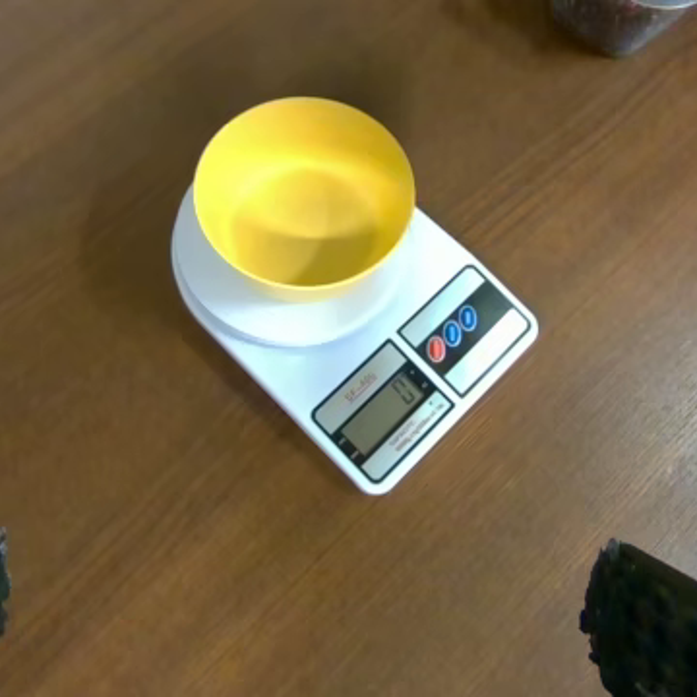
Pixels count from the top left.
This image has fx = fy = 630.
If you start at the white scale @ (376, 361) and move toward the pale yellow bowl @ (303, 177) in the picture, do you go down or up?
Up.

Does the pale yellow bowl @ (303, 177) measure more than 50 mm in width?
Yes.

